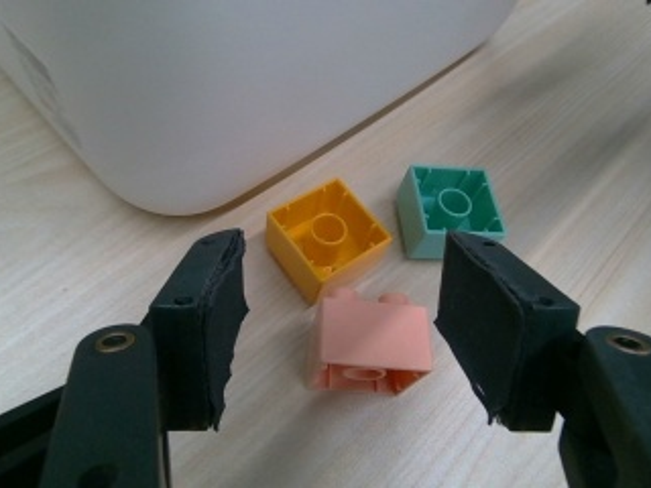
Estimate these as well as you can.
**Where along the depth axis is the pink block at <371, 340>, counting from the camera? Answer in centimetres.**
Estimated at 12.4 centimetres.

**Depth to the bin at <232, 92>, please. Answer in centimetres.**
Roughly 12.3 centimetres.

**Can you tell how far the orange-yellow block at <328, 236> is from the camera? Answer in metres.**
I'd say 0.158 metres.

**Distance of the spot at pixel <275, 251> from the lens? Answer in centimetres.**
16.0 centimetres, roughly.

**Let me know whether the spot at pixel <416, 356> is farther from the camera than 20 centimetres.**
No

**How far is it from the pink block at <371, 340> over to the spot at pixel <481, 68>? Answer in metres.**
Roughly 0.196 metres in a straight line.

